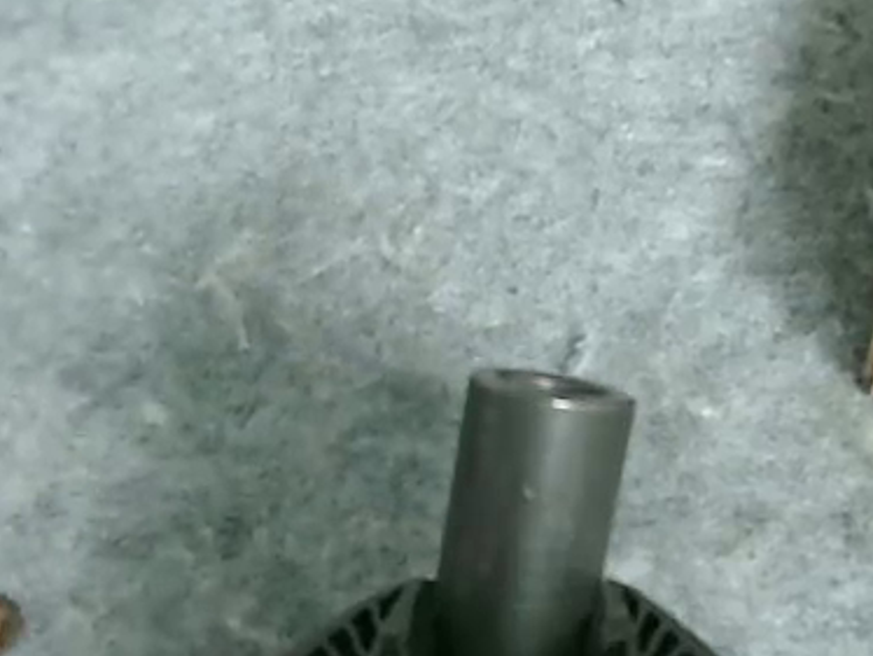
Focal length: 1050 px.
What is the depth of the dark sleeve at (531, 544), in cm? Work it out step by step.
Physical size ≈ 1.9 cm
Endpoints: (445, 528), (603, 559)
Size in the image = √((603 - 445)² + (559 - 528)²) = 161 px
Depth = focal length · physical size / size in the image = 1050 · 1.9 / 161 = 12.4 cm
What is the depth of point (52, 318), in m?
0.205
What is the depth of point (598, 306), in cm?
18.9
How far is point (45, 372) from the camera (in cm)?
20.0
